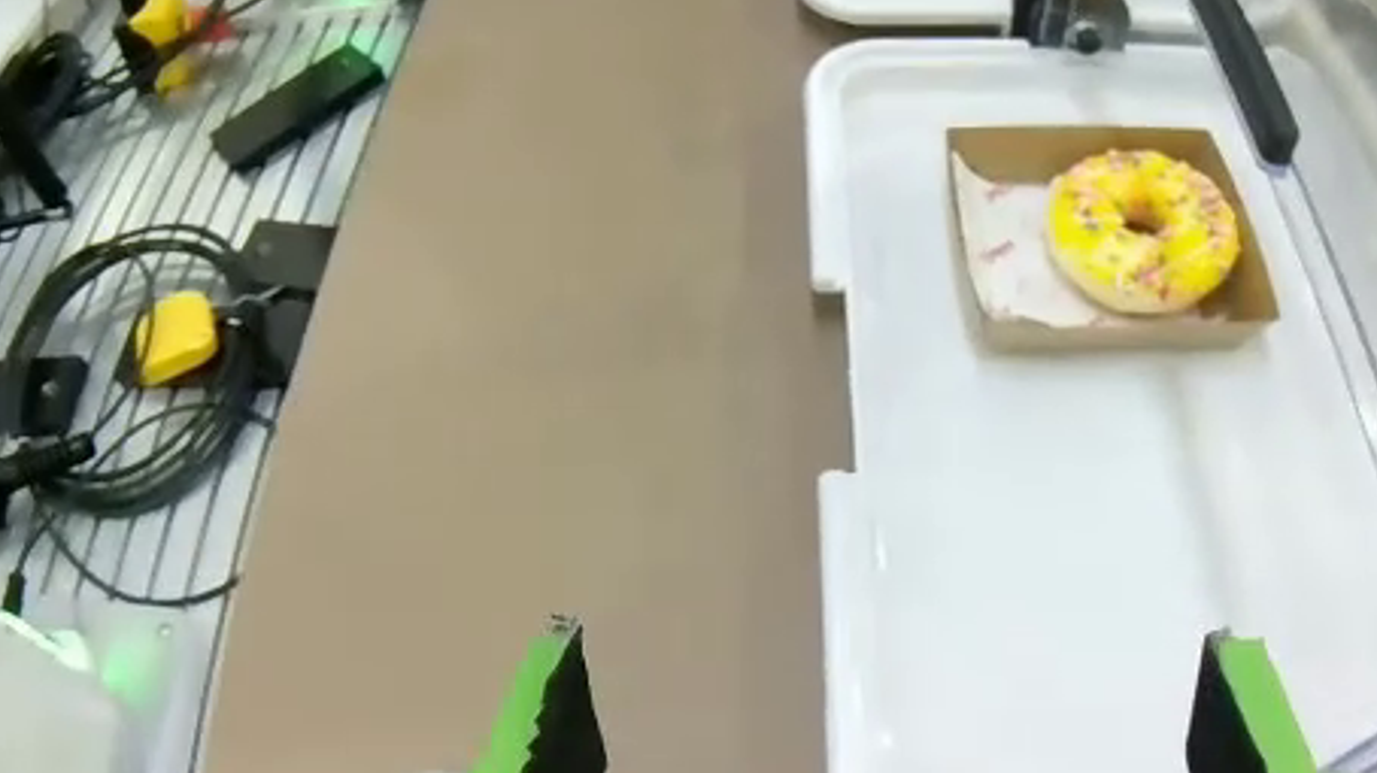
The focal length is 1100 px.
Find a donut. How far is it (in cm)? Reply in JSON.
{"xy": [1144, 237], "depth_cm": 50.0}
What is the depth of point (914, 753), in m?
0.381
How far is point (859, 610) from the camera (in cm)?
40.3
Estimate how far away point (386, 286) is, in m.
0.531
